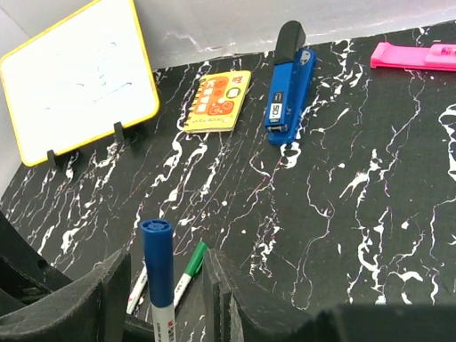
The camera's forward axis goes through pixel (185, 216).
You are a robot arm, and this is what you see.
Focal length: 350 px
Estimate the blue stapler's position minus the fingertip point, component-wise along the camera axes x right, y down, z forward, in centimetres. [13.7, -20.0, 26.1]
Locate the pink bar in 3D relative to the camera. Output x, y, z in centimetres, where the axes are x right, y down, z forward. [26.9, -16.2, 35.5]
